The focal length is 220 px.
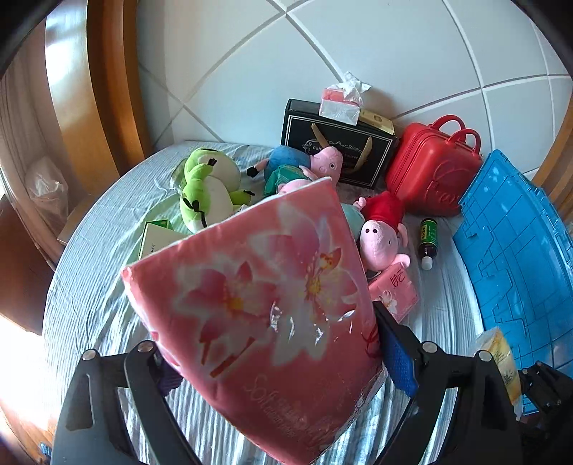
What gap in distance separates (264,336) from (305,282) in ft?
0.071

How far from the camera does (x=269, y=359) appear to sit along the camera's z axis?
6.0cm

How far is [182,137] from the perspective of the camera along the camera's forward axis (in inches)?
25.58

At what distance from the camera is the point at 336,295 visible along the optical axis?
0.255 feet

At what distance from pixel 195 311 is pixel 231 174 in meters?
0.422

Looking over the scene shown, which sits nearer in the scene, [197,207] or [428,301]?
[197,207]

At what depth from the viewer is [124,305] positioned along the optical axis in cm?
31.2

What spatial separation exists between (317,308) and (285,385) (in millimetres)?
29

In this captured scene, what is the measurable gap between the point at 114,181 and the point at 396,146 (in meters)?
0.962

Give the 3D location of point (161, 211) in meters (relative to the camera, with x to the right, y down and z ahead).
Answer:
(-0.288, -0.070, 0.447)

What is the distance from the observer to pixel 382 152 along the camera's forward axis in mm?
486

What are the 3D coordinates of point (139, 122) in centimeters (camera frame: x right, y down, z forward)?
(-46.9, -38.1, 50.8)

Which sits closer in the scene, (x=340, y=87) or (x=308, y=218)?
(x=308, y=218)

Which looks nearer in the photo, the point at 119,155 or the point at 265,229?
the point at 265,229

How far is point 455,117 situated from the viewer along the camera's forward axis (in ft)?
1.244

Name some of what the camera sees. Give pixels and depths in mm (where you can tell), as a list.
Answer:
- large pink flowered tissue pack (258, 307): 62 mm
- striped bedsheet (89, 279)

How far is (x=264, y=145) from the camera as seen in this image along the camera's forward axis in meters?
0.657

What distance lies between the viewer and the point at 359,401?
3.17 inches
